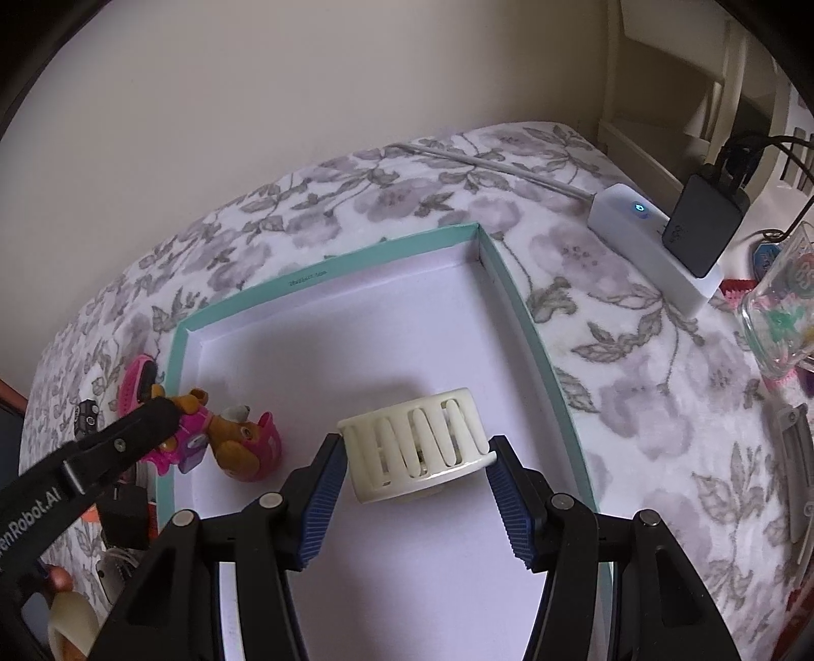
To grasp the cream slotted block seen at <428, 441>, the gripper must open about 3.2 cm.
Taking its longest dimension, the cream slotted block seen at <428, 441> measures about 4.9 cm.
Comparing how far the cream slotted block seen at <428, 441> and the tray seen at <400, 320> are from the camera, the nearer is the cream slotted block.
